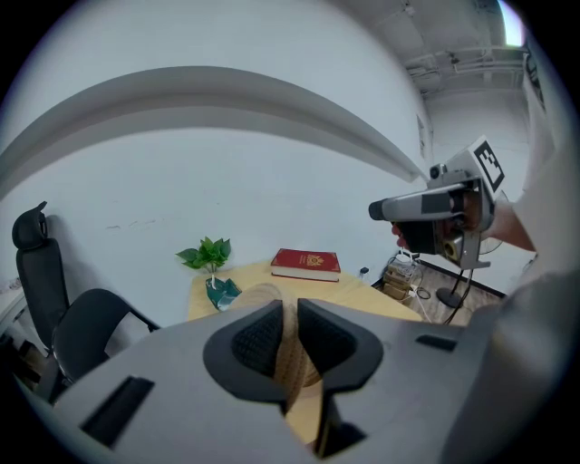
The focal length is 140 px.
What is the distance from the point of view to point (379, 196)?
1056 mm

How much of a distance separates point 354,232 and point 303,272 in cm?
65.4

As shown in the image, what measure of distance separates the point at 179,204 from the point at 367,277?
164.6cm

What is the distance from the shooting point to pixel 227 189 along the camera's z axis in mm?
509

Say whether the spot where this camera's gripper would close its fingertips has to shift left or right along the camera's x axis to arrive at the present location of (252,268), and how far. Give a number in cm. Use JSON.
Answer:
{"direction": "left", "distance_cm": 17.9}

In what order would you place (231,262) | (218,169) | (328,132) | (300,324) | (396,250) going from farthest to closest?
(396,250), (328,132), (231,262), (218,169), (300,324)

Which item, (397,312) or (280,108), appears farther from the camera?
(280,108)

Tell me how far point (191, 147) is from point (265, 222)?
43.7 cm

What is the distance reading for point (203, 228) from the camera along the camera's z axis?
1.639 ft

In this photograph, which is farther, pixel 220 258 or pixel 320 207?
pixel 320 207

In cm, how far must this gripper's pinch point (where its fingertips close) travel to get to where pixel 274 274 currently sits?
46.2

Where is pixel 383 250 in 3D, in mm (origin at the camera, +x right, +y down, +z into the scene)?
(1057, 208, 1363)

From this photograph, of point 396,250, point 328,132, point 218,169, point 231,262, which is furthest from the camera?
point 396,250

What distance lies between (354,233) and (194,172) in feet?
3.430

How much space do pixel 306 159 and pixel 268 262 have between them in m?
0.553

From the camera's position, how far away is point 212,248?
514 millimetres

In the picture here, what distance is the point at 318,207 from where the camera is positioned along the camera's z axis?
753 mm

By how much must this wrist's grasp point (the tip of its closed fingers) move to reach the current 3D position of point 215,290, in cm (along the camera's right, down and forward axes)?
(-22.2, 11.3, 23.5)

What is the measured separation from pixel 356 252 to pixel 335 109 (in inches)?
39.33

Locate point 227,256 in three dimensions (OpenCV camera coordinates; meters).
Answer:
(-0.268, 0.107, 0.555)

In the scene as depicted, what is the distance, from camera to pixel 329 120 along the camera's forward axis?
613 millimetres

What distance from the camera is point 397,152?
2.970 ft

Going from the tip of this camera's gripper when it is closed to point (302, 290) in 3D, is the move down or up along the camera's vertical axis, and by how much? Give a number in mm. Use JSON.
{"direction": "down", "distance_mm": 157}

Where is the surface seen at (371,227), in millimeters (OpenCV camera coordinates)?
(706, -37, 1092)

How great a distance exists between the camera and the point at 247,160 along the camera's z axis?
518 millimetres

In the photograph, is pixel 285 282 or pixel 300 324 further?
pixel 285 282

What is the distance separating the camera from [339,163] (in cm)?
75.5
